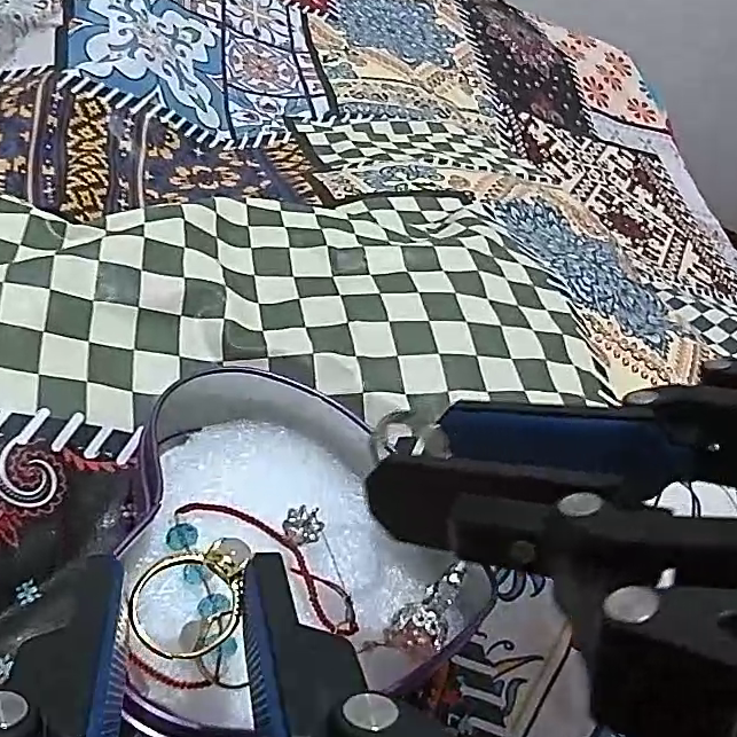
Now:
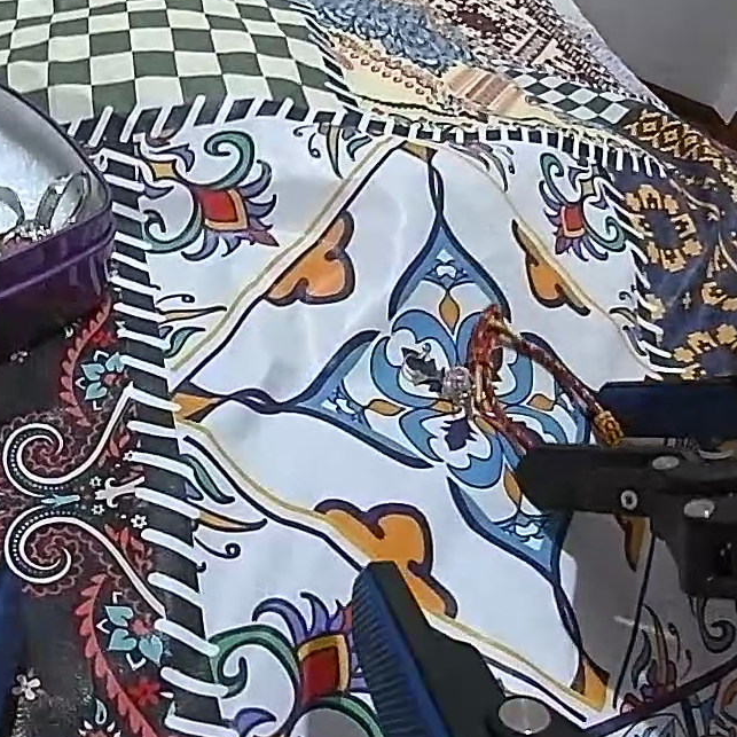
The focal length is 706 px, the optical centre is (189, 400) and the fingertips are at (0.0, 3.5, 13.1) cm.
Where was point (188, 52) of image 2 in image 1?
[489, 357]
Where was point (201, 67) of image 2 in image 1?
[504, 379]
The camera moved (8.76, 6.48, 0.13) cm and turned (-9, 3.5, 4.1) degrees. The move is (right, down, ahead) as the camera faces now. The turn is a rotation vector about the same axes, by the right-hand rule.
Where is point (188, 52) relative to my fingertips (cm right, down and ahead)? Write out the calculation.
Same point in image 1: (489, 357)
Lens distortion: too large to triangulate
Depth ≈ 22.7 cm
Right of the camera ≈ 0.0 cm
Down from the camera ≈ -12.3 cm
Offset = (right, down, depth) - fingertips = (0.0, -12.3, 22.7) - (0.0, 3.5, 13.1) = (0.0, -15.8, 9.6) cm
Between the fingers? no
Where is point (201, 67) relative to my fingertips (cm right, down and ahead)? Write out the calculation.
Same point in image 1: (504, 379)
Lens distortion: too large to triangulate
Depth ≈ 22.4 cm
Right of the camera ≈ 0.4 cm
Down from the camera ≈ -11.5 cm
Offset = (right, down, depth) - fingertips = (0.4, -11.5, 22.4) - (0.0, 3.5, 13.1) = (0.4, -15.0, 9.3) cm
Between the fingers? no
